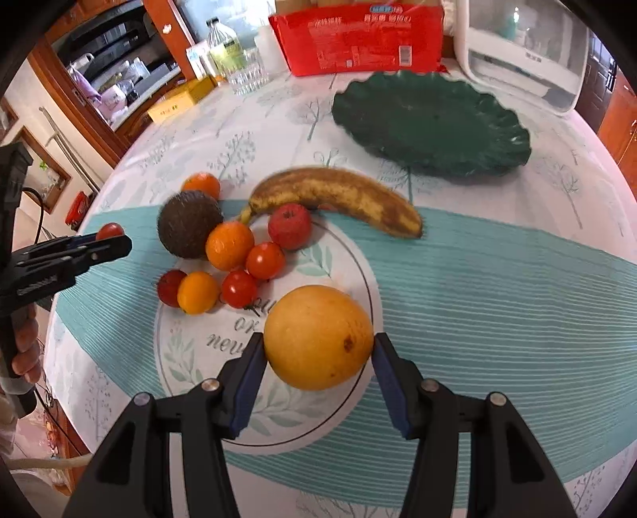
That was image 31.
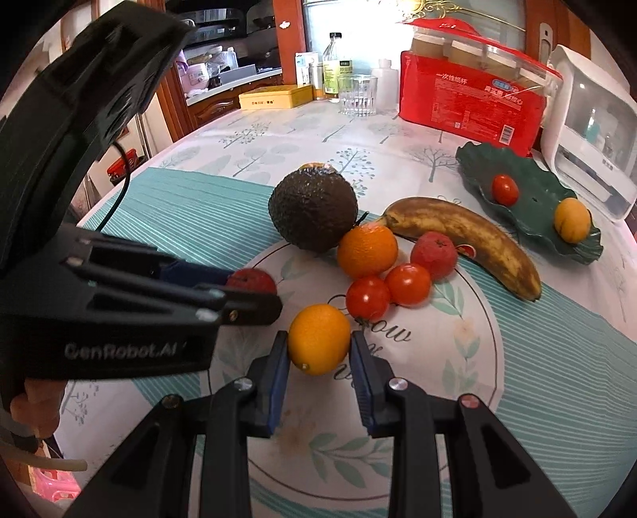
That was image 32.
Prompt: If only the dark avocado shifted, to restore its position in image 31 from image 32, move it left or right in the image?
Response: left

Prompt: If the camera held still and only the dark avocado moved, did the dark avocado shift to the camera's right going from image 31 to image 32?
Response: yes

